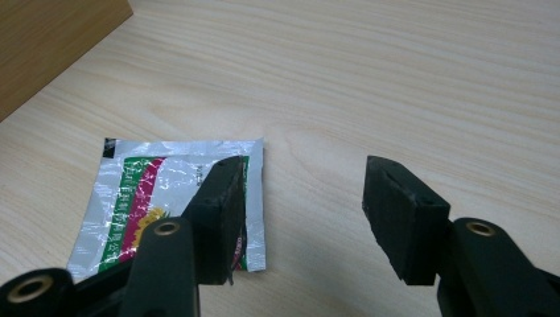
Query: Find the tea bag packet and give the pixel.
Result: column 175, row 204
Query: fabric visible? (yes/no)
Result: No.
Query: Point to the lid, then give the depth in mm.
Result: I can't find the lid in this picture.
